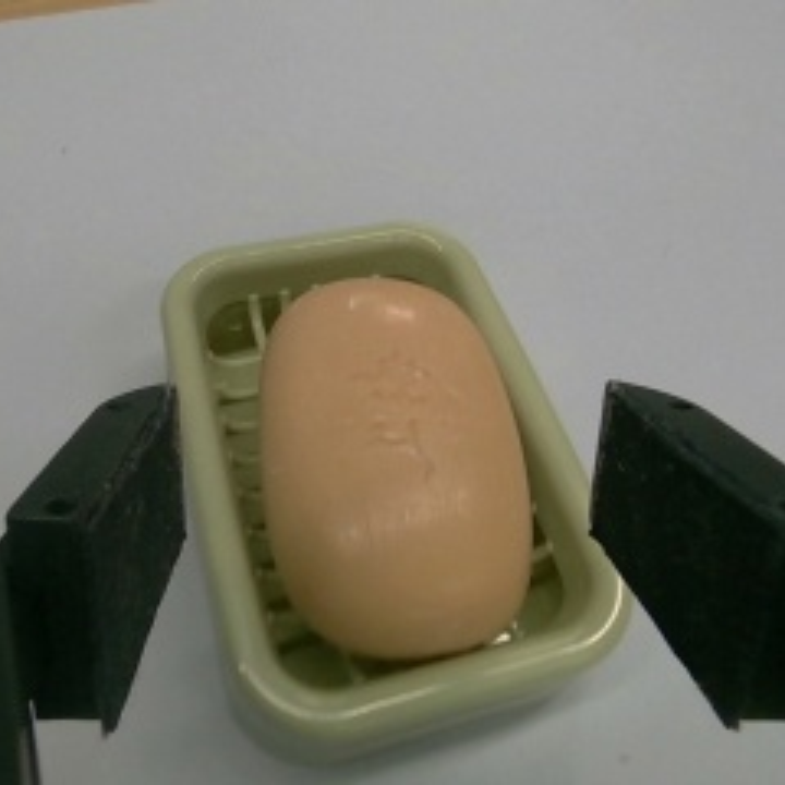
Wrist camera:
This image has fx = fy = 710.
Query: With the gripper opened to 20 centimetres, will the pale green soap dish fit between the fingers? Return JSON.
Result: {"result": true}
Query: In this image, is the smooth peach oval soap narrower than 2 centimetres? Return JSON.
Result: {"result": false}
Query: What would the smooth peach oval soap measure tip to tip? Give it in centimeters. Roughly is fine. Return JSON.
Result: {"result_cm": 8}
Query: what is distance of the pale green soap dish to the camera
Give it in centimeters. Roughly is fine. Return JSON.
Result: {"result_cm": 13}
